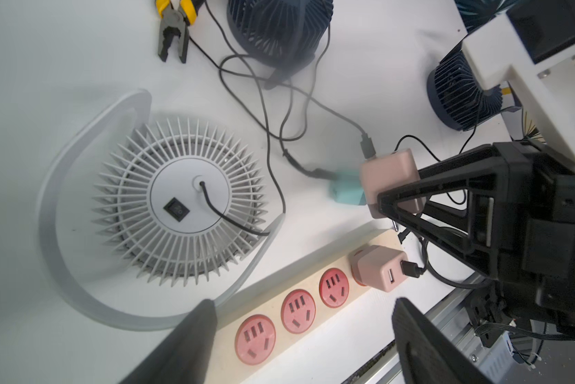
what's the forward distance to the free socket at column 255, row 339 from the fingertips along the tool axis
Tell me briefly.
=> 60 millimeters in the pointing direction.
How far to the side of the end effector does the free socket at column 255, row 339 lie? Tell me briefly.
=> 43 millimeters to the left, roughly.
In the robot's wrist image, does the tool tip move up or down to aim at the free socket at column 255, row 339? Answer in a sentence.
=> I'd say down.
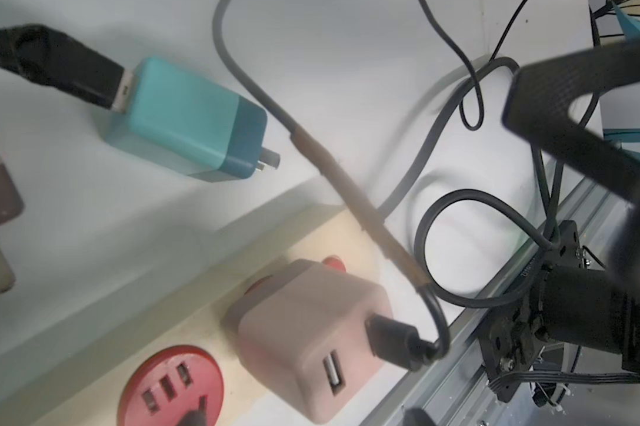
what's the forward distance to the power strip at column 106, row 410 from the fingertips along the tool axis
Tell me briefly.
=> 23 millimeters in the pointing direction.
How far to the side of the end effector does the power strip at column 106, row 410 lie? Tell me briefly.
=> 63 millimeters to the left, roughly.
